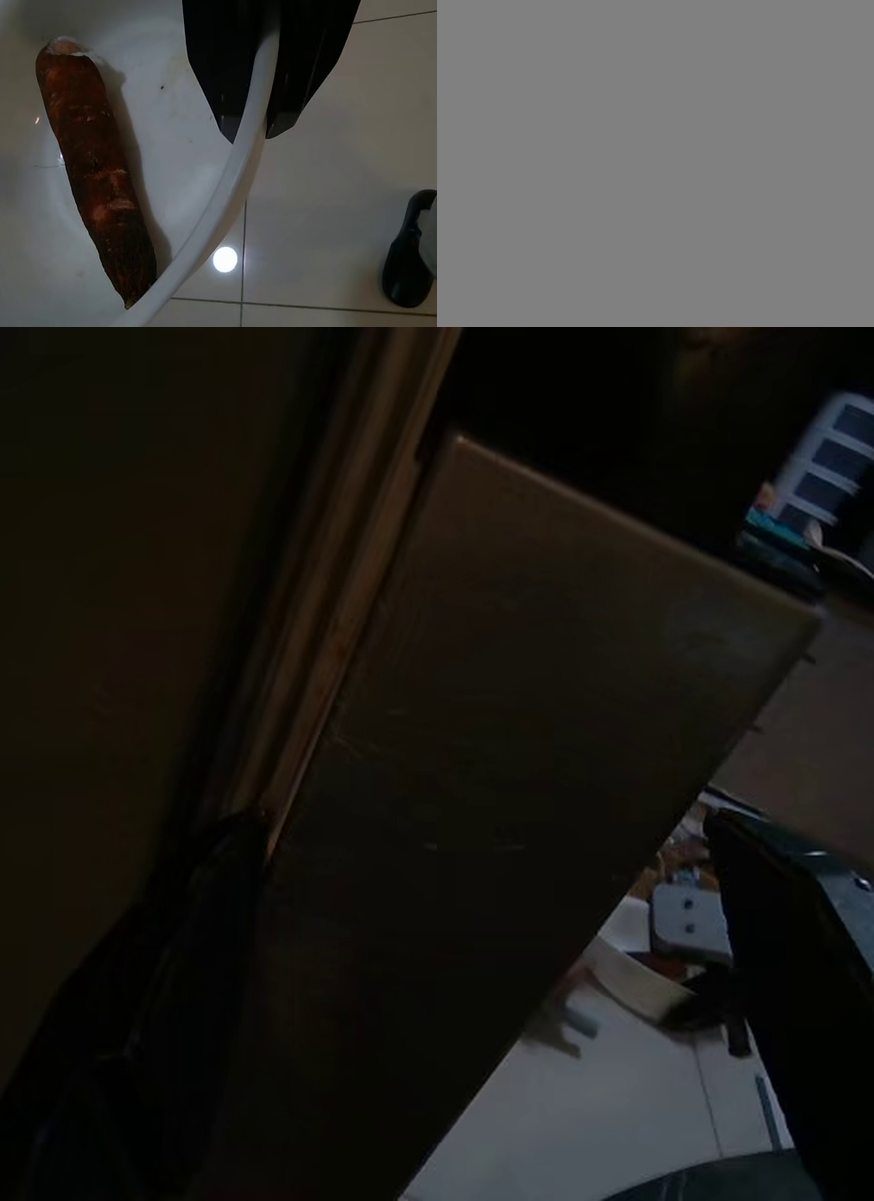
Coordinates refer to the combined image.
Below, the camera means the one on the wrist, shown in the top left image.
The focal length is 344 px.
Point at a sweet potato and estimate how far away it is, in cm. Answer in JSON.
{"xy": [99, 180], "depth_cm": 12.2}
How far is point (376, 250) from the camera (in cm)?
56.9
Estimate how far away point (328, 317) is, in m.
0.56
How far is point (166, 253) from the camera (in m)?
0.12
